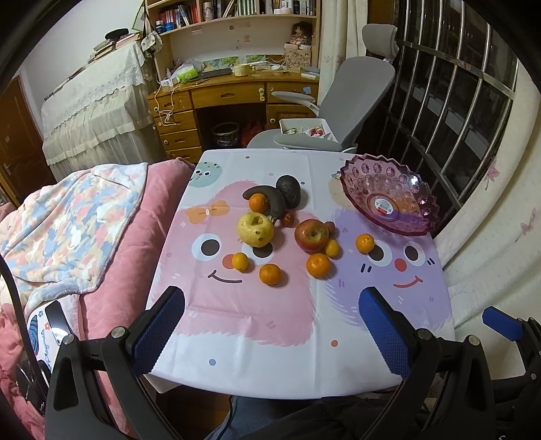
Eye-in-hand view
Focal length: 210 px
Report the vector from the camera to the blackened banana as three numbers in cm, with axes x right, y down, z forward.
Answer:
(0.3, -6.5, 45.2)
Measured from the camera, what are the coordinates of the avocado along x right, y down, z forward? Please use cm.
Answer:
(4.4, -8.7, 46.3)
